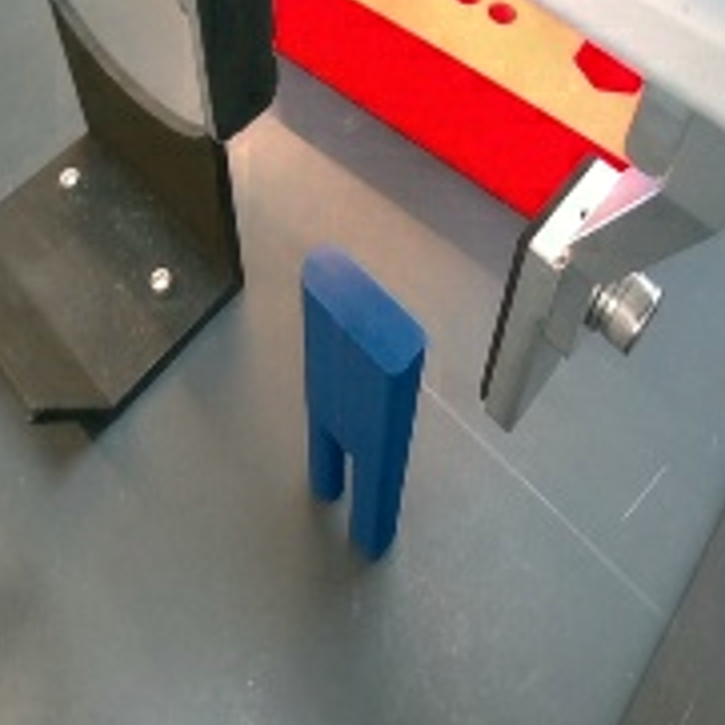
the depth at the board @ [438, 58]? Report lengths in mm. 306 mm
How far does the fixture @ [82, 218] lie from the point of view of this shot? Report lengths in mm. 307 mm
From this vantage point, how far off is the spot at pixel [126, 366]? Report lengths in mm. 271 mm
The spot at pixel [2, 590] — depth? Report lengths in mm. 234 mm
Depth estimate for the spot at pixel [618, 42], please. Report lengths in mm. 82 mm
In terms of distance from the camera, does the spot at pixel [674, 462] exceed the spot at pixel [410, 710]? yes
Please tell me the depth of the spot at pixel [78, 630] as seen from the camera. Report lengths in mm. 229 mm
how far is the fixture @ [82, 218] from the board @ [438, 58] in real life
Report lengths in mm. 188 mm
